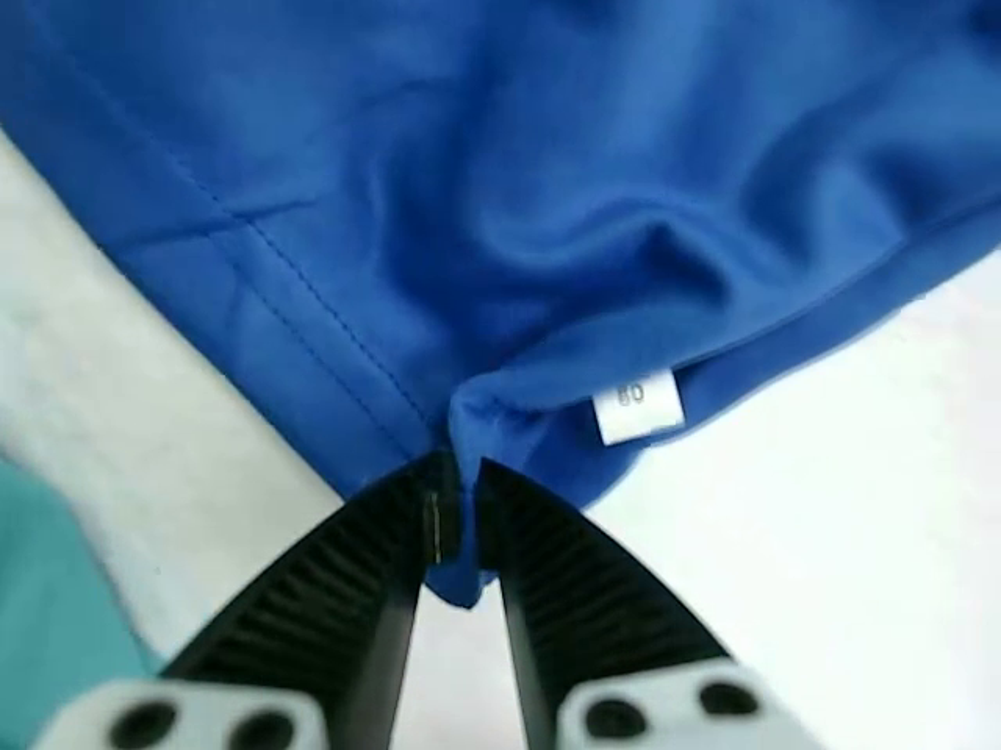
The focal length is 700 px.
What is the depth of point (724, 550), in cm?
14.5
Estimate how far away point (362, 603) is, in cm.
9.2
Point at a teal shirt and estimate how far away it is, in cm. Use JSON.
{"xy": [68, 641], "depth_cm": 14.7}
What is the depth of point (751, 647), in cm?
15.2
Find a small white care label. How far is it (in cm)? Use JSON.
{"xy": [645, 407], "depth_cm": 12.7}
